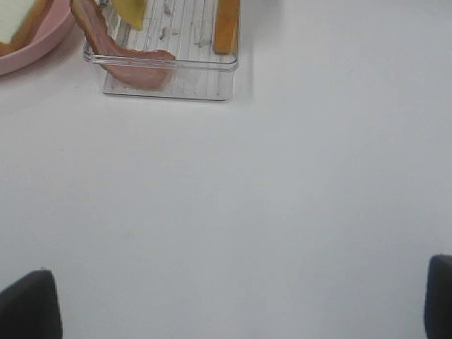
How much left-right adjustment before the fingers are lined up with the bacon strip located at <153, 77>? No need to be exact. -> Left: 7 centimeters
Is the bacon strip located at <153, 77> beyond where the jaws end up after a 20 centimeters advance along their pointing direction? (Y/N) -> Y
